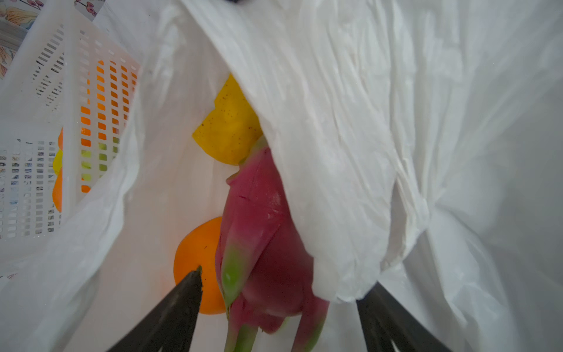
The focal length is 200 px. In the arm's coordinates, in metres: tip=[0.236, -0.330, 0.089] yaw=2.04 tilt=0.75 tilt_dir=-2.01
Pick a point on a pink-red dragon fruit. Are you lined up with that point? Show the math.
Pink-red dragon fruit: pixel (262, 259)
Where the gripper would land if lowered vertically: (277, 285)
Gap right in the picture ≈ -0.005 m
Gap up in the picture ≈ 0.013 m
Picture right, in the arm's axes = (cos(yaw), sin(yaw)) = (cos(2.04), sin(2.04)) = (-0.452, 0.892)
Picture up, in the arm's axes = (-sin(yaw), cos(yaw)) = (-0.892, -0.452)
Move = gap right · picture right + gap up · picture up = -0.005 · (-0.452, 0.892) + 0.013 · (-0.892, -0.452) = (-0.009, -0.010) m
Goal = tip + move = (0.236, -0.330) + (-0.009, -0.010) = (0.227, -0.340) m
Distance to move = √((-0.009)² + (-0.010)²) = 0.013 m
Lined up (within 0.02 m)? 0.013 < 0.02, so yes
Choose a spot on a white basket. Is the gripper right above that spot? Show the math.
White basket: pixel (98, 70)
Where the gripper would land if lowered vertically: (277, 285)
Gap right in the picture ≈ -0.223 m
Gap up in the picture ≈ 0.167 m
Picture right, in the arm's axes = (cos(yaw), sin(yaw)) = (cos(2.04), sin(2.04)) = (-0.452, 0.892)
Picture up, in the arm's axes = (-sin(yaw), cos(yaw)) = (-0.892, -0.452)
Move = gap right · picture right + gap up · picture up = -0.223 · (-0.452, 0.892) + 0.167 · (-0.892, -0.452) = (-0.048, -0.274) m
Goal = tip + move = (0.236, -0.330) + (-0.048, -0.274) = (0.188, -0.604) m
Distance to move = √((-0.048)² + (-0.274)²) = 0.278 m
Lined up (within 0.02 m)? 0.278 ≥ 0.02, so no
